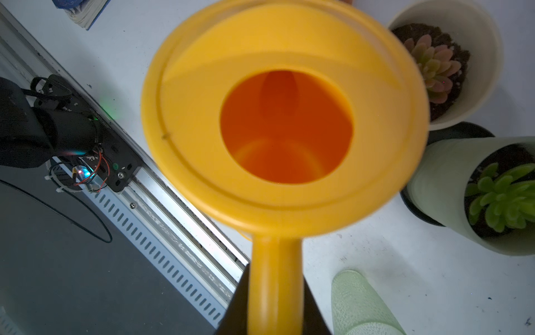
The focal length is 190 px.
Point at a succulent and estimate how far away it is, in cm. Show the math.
Location: (437, 66)
Endpoints: (423, 35), (449, 92)
Apparent size = √((449 − 423)² + (92 − 35)²) = 63 px
Real size ≈ 5.4 cm
Depth = focal length × real size ÷ apparent size = 190 × 5.4 ÷ 63 = 16.3 cm
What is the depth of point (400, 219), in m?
0.273
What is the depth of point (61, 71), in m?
0.312
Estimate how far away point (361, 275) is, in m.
0.282
